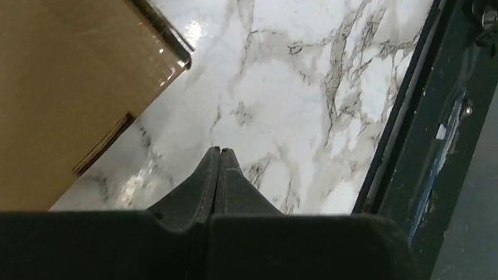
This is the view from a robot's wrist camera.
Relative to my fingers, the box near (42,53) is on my left.
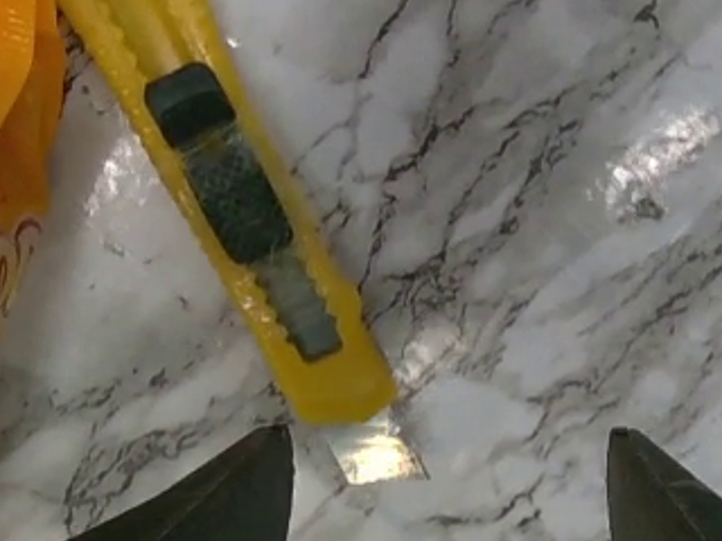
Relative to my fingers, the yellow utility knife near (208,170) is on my left.
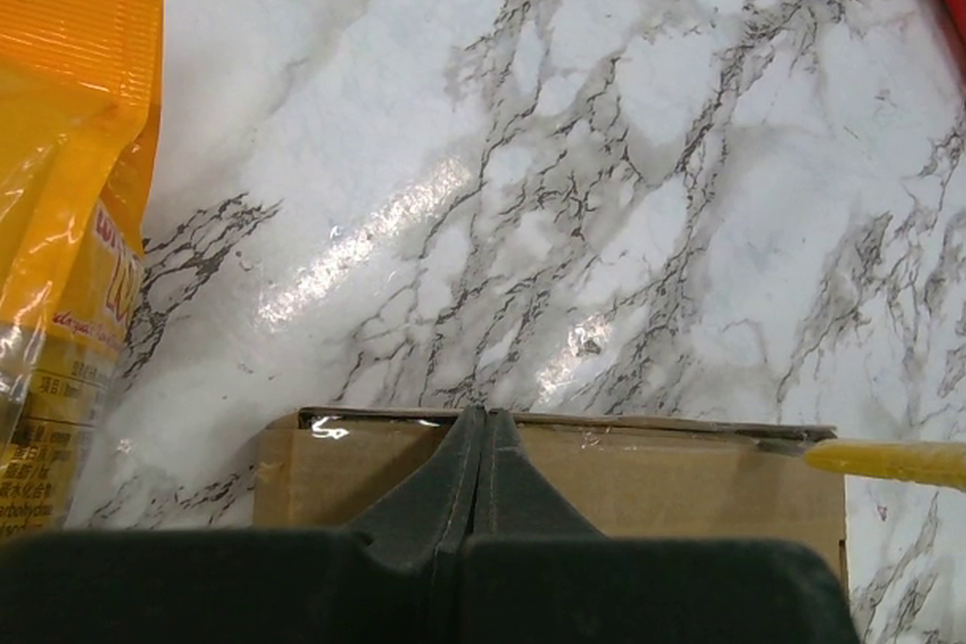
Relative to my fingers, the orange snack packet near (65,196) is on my left.
